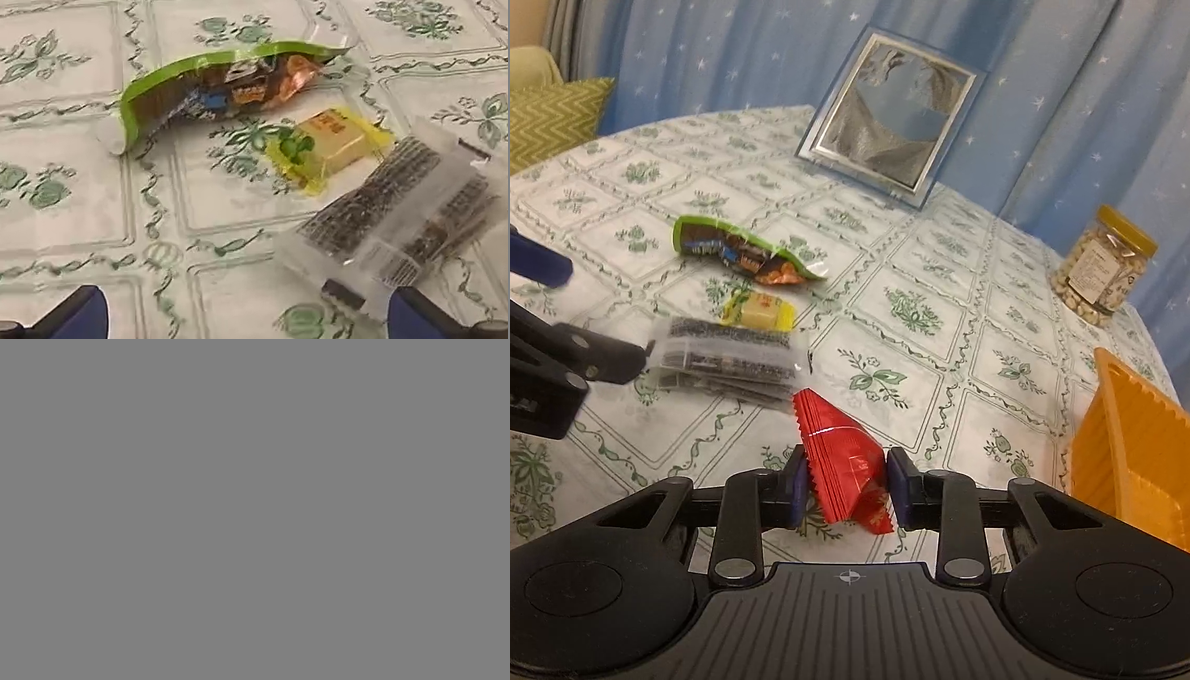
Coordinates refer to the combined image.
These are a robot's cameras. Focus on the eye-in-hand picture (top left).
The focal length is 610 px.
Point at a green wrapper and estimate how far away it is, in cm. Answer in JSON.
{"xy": [217, 94], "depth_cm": 24.3}
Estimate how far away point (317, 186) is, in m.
0.229
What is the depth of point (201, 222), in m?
0.219
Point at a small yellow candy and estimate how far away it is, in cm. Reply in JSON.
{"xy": [327, 147], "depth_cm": 23.2}
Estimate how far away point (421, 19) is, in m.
0.320
